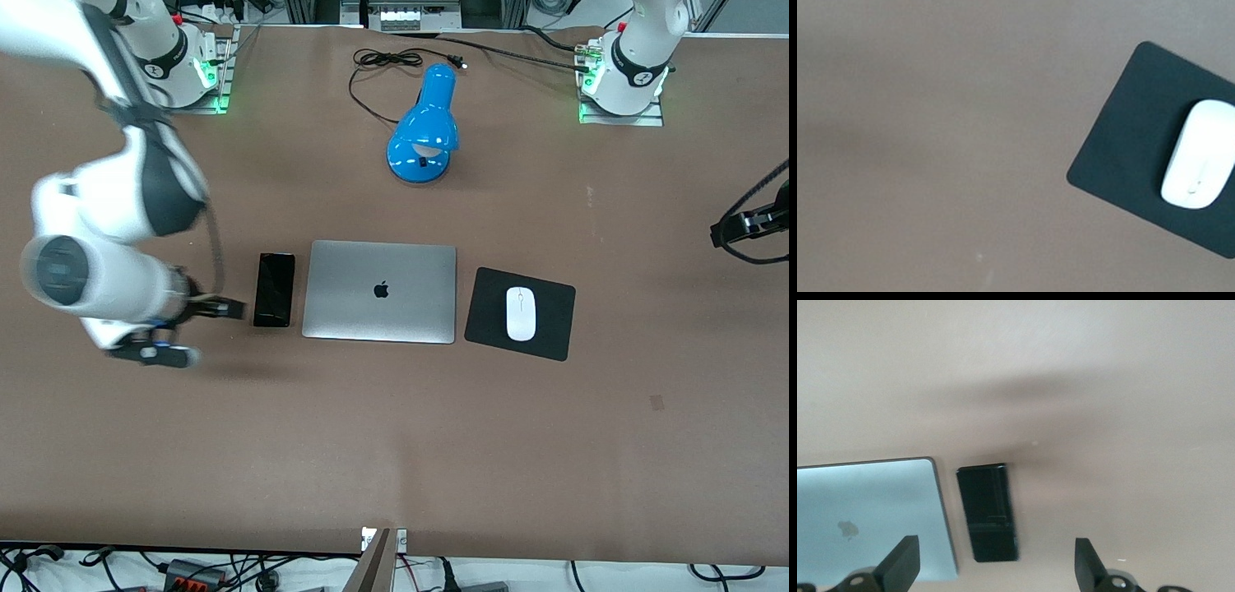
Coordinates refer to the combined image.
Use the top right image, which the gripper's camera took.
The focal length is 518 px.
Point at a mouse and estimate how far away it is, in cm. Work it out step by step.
Position in the image: (1203, 155)
Endpoints: (1184, 206), (1225, 102)
Span in pixels = sqrt((1225 - 1184)**2 + (206 - 102)**2) = 112 px
Real span ~ 10.9 cm
Depth = focal length * real span / span in pixels = 518 * 10.9 / 112 = 50.4 cm
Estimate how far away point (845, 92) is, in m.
0.529
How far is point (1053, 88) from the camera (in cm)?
51.5
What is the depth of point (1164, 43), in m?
0.498
